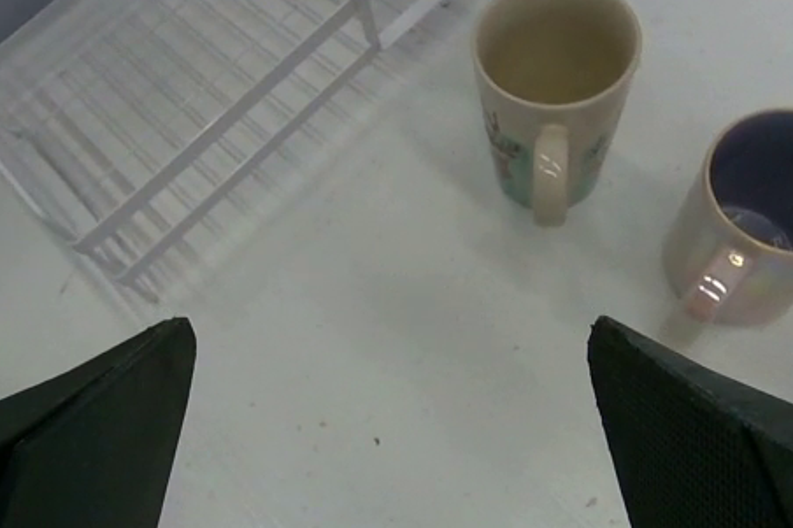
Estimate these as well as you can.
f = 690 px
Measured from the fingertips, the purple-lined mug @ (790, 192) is 33.9 cm away.
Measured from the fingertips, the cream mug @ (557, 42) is 31.7 cm away.
